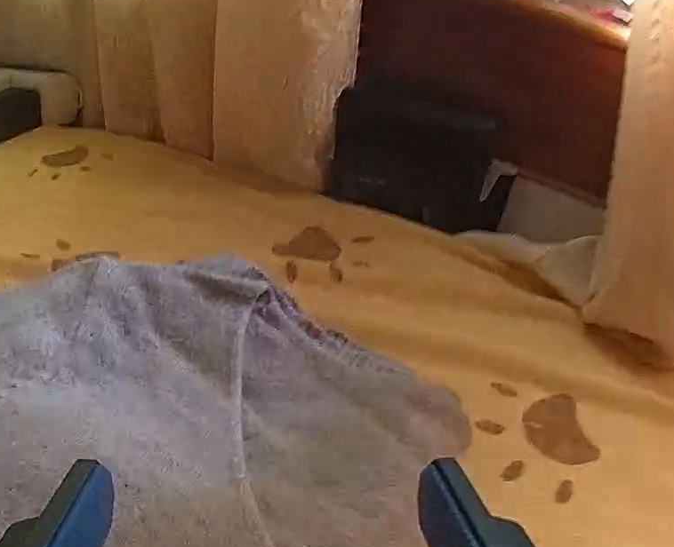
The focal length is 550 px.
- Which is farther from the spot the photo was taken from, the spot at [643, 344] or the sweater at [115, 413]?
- The spot at [643, 344].
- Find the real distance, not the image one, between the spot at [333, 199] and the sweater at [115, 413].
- 248 millimeters.
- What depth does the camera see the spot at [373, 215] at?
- 368 millimeters.
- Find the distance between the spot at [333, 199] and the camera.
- 380 millimeters.
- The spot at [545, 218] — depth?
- 338 millimeters.
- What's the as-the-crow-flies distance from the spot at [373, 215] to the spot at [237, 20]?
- 156 millimeters.
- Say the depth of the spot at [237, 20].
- 306 millimeters.
